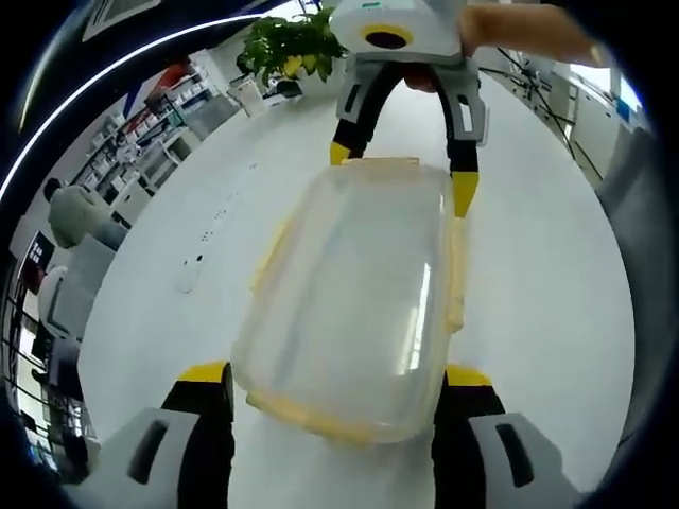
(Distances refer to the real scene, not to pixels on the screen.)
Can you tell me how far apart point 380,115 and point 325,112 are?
0.511 ft

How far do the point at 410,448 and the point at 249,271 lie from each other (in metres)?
0.23

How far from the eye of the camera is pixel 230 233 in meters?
0.29

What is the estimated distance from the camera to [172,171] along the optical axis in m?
2.10

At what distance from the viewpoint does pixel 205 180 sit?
456 millimetres

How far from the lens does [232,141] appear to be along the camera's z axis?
0.57 meters

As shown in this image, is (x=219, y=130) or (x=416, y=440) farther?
(x=219, y=130)

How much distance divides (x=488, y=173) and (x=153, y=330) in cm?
52.1

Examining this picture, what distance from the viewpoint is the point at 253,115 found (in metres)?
0.67

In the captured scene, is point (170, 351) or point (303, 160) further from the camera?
point (303, 160)

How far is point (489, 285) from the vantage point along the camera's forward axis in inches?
6.19

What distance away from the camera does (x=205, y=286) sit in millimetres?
254

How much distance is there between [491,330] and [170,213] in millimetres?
638

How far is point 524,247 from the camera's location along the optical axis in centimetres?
16.1

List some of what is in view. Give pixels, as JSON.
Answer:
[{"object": "round white table", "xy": [552, 308]}, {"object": "clear plastic food container", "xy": [350, 292]}]

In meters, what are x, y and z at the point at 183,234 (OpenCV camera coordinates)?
(-0.287, -0.052, 0.349)

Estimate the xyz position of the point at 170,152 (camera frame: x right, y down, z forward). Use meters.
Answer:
(-2.136, -1.425, 2.042)

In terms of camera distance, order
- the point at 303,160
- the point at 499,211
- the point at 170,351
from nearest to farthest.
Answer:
1. the point at 499,211
2. the point at 170,351
3. the point at 303,160
